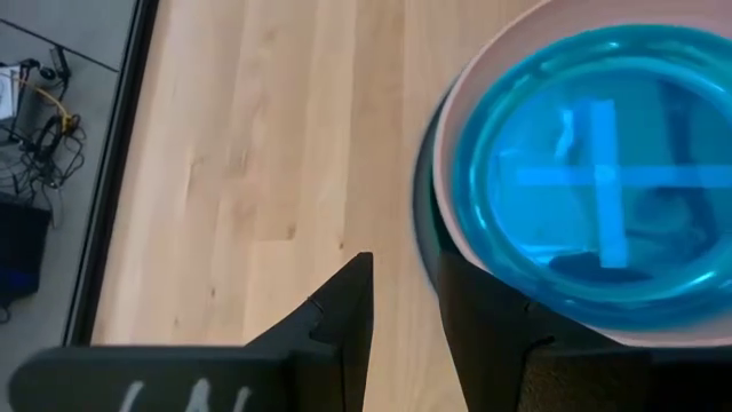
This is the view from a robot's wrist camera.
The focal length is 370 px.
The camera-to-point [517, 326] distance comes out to 6.4 centimetres.
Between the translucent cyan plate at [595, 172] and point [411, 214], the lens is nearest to the translucent cyan plate at [595, 172].
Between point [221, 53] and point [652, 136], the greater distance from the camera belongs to point [221, 53].
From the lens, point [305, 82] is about 35.3 centimetres away.
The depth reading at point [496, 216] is 21.4 centimetres.
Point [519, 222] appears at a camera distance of 21.1 centimetres.
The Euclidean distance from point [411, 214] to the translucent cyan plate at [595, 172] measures 12.2 centimetres.
